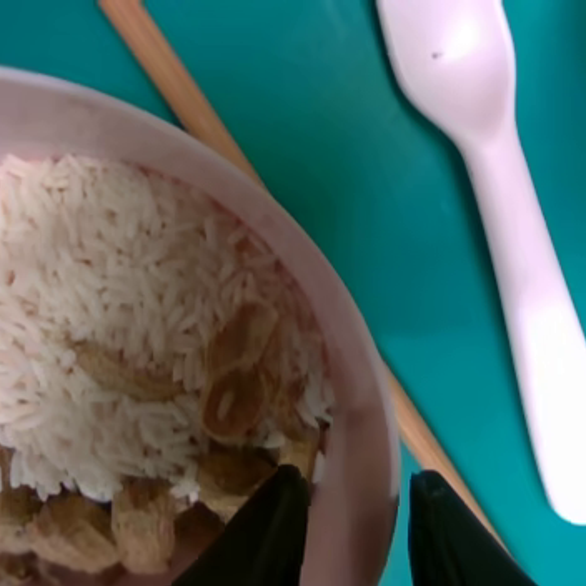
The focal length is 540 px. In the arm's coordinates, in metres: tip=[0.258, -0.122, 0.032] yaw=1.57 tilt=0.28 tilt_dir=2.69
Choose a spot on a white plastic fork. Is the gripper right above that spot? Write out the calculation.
White plastic fork: at (448, 39)
Going straight down, the gripper lands at: (350, 475)
Offset right in the picture ≈ 0.024 m
Offset up in the picture ≈ 0.084 m
Picture right, in the arm's axes = (cos(yaw), sin(yaw)) = (cos(1.57), sin(1.57)) = (0.001, 1.000)
Picture up, in the arm's axes = (-sin(yaw), cos(yaw)) = (-1.000, 0.001)
Move = offset right · picture right + offset up · picture up = 0.024 · (0.001, 1.000) + 0.084 · (-1.000, 0.001) = (-0.084, 0.024) m
Goal = tip + move = (0.258, -0.122) + (-0.084, 0.024) = (0.174, -0.098) m
Distance to move = √((-0.084)² + 0.024²) = 0.087 m
Lined up (within 0.02 m)? 0.087 ≥ 0.02, so no
